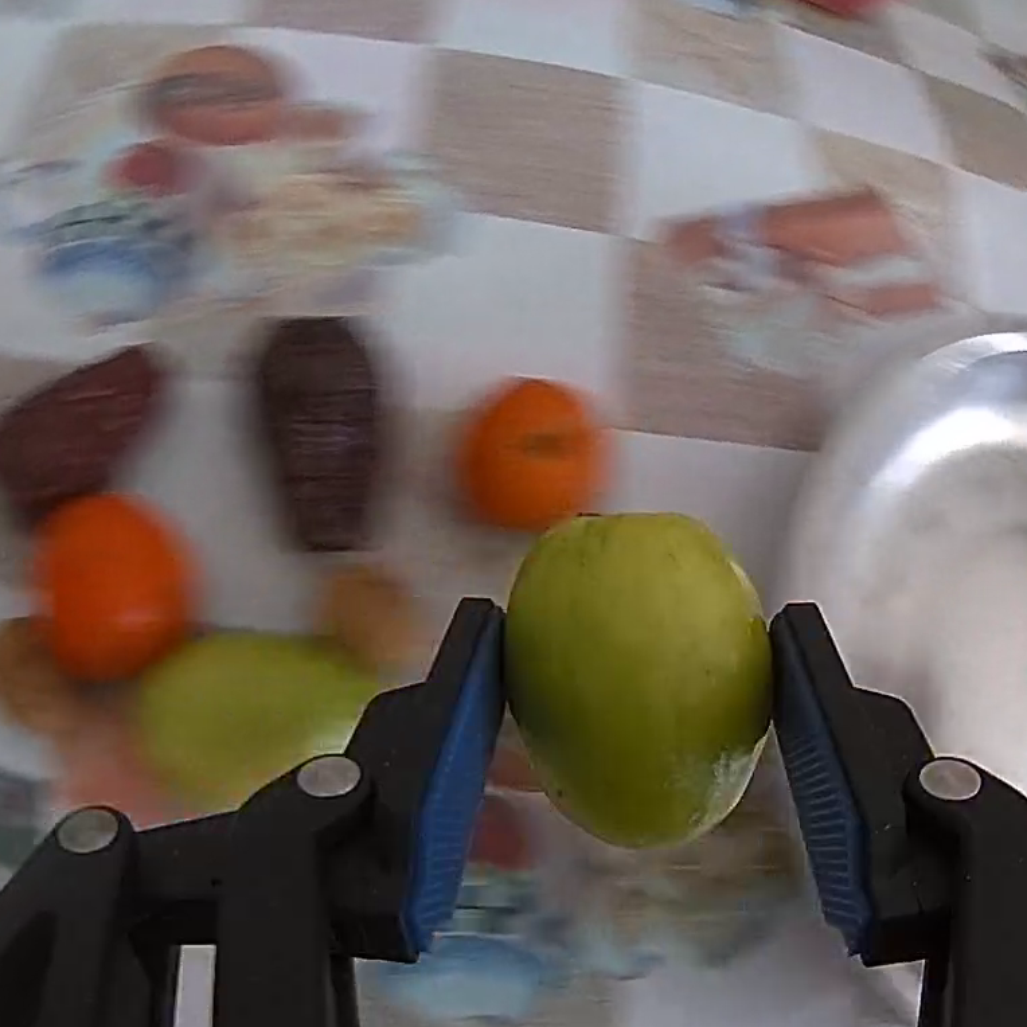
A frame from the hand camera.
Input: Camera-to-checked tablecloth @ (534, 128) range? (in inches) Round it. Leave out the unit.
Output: 10
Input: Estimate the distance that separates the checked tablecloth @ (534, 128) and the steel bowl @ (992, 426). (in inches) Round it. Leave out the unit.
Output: 7
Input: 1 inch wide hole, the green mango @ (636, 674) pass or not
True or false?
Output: False
